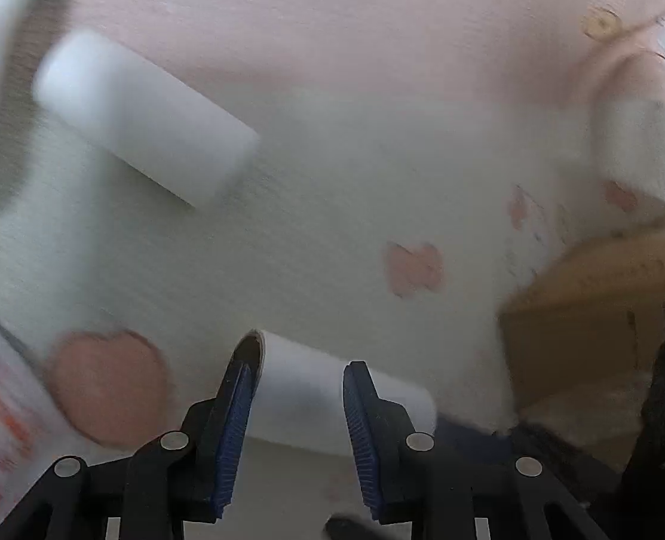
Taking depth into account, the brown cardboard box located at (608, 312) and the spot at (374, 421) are 9.2in apart.
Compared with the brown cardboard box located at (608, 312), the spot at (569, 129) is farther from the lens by 8.4in.
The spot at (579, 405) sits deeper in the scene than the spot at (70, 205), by 4.2in.
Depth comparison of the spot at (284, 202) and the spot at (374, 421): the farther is the spot at (284, 202).
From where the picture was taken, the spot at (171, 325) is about 5.9in away.
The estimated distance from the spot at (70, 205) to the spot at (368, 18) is 9.6in.
